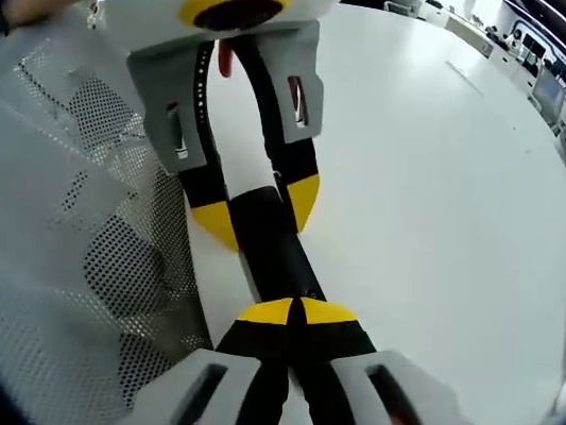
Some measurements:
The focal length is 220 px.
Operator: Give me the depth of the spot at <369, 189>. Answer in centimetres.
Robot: Approx. 17.8 cm
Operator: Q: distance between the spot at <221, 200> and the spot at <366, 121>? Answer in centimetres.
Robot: Approx. 18.1 cm
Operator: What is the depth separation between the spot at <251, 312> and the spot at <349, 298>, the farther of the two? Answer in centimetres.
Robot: Approx. 5.2 cm
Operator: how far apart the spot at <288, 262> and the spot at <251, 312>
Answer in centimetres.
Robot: Approx. 5.3 cm
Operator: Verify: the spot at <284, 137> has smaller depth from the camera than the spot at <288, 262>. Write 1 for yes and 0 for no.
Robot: 1
